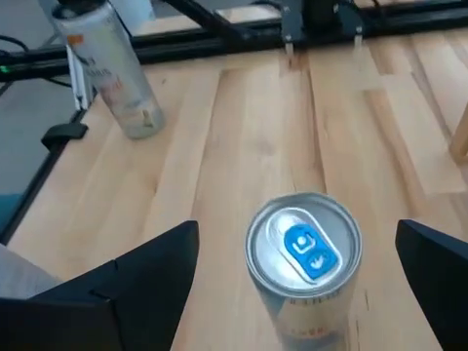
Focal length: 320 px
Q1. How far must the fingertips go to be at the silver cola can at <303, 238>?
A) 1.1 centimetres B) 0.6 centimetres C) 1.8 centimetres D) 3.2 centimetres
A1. D) 3.2 centimetres

